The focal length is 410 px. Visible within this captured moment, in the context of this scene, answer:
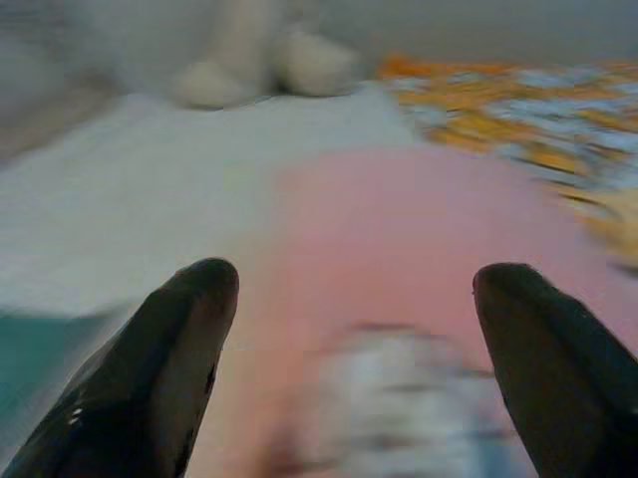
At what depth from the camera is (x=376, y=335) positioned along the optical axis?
18.6 cm

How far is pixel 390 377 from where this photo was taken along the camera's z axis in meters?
0.168

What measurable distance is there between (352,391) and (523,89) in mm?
1003

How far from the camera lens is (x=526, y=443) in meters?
0.080

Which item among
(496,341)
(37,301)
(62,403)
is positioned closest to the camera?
(62,403)

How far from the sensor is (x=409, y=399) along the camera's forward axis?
0.526ft

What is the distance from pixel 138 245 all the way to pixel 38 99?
2.278 ft

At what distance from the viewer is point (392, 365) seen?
172 millimetres

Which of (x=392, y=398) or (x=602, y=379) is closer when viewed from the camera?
(x=602, y=379)

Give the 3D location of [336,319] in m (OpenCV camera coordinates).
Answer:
(0.006, 0.037, 0.199)

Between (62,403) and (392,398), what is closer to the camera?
(62,403)

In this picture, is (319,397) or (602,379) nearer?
(602,379)

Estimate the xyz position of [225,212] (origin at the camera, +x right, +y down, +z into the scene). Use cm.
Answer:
(-13.3, -4.1, 55.5)

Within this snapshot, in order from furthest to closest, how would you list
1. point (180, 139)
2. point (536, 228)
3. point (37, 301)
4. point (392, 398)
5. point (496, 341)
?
point (180, 139) > point (37, 301) > point (536, 228) > point (392, 398) > point (496, 341)

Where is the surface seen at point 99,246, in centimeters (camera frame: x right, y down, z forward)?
(-27.5, 0.5, 49.8)

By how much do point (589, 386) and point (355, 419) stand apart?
0.109 metres

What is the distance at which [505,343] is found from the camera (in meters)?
0.088

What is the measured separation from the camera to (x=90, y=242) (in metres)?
0.509

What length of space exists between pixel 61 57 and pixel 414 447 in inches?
48.53

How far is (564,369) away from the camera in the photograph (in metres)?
0.067

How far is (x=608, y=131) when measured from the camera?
2.302 ft

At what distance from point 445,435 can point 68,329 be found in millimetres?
346

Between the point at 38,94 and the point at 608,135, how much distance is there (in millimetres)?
1170
